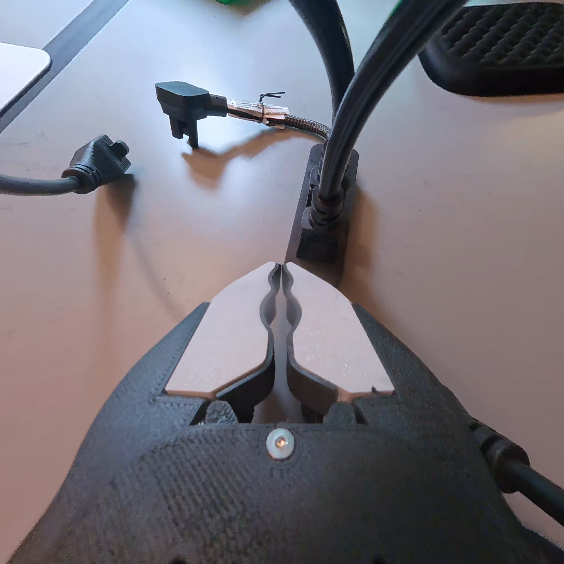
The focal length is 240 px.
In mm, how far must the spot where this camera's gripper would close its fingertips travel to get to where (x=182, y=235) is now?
94

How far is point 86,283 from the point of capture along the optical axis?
0.174 metres

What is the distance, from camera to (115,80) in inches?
10.18

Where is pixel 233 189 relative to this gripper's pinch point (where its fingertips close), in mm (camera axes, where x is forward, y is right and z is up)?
(59, -41, 70)

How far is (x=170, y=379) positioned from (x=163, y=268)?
0.131 m

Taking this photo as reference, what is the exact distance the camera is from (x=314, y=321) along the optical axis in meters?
0.086

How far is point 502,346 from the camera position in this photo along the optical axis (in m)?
0.153

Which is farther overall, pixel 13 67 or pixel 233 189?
pixel 13 67

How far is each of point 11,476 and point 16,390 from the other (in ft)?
0.152

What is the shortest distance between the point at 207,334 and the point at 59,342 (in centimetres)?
14.8

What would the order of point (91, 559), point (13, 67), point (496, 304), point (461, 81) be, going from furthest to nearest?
point (13, 67)
point (461, 81)
point (496, 304)
point (91, 559)

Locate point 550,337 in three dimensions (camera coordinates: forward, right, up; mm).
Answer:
(155, 175, -37)

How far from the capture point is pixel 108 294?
0.171m

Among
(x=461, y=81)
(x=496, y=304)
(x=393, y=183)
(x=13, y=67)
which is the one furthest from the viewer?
(x=13, y=67)

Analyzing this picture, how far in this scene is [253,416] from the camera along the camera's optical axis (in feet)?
0.465

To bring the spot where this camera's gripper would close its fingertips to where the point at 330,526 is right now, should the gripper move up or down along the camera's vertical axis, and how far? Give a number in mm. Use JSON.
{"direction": "down", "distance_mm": 50}

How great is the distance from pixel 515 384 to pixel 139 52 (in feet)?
1.555

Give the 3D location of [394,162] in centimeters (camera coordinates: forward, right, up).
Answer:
(21.1, 10.0, 10.6)

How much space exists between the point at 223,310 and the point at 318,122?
0.207 meters

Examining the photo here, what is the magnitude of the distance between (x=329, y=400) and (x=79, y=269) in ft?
0.671

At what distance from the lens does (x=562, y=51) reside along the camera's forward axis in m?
0.227

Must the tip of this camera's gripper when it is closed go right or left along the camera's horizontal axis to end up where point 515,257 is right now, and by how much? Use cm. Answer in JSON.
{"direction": "right", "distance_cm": 17.4}

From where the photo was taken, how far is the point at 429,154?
0.698ft

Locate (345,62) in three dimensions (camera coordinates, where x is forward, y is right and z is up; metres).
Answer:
(0.072, 0.019, 0.067)

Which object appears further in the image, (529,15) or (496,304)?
(529,15)

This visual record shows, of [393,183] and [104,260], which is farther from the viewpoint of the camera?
[393,183]

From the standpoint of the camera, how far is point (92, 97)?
0.250 metres
